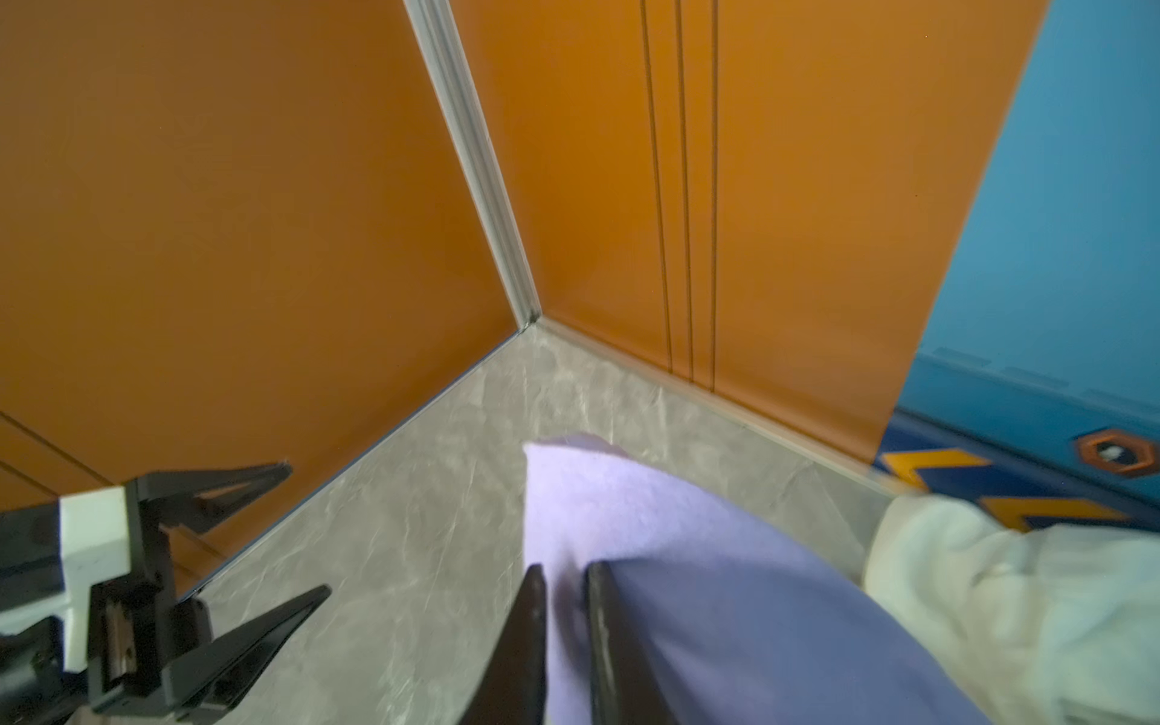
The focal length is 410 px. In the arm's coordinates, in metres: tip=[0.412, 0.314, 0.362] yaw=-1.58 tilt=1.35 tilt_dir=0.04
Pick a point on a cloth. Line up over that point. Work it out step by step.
Cloth: at (1033, 612)
Going straight down, the gripper lands at: (563, 584)
Gap right in the image ≈ 0.246 m
Gap up in the image ≈ 0.053 m (as if seen from straight overhead; perspective puts the point's pixel below the landing spot)
Image right, in the arm's axes = (cos(yaw), sin(yaw)) = (cos(-1.58), sin(-1.58)) = (-0.009, -1.000)
Image up, in the arm's axes = (-sin(yaw), cos(yaw)) = (1.000, -0.009)
Move = gap right × image right + gap up × image up = 0.246 × (-0.009, -1.000) + 0.053 × (1.000, -0.009) = (0.051, -0.246) m
Target = tip + move = (0.412, 0.314) + (0.051, -0.246) = (0.463, 0.068) m
Length of the move = √(0.051² + (-0.246)²) = 0.251 m
Lined up before the move (within 0.02 m)? 0.251 ≥ 0.02, so no
